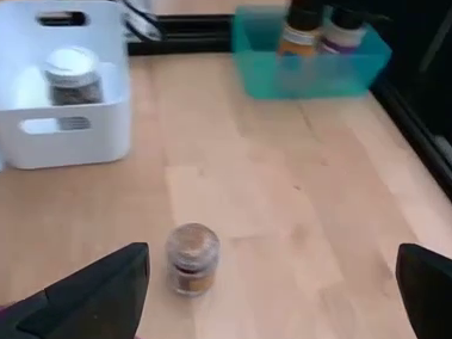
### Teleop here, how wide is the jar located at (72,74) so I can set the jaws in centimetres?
For the jar located at (72,74), the width is 4.3 centimeters.

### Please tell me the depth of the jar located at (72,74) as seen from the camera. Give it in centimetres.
From the lens, the jar located at (72,74) is about 32.3 centimeters away.

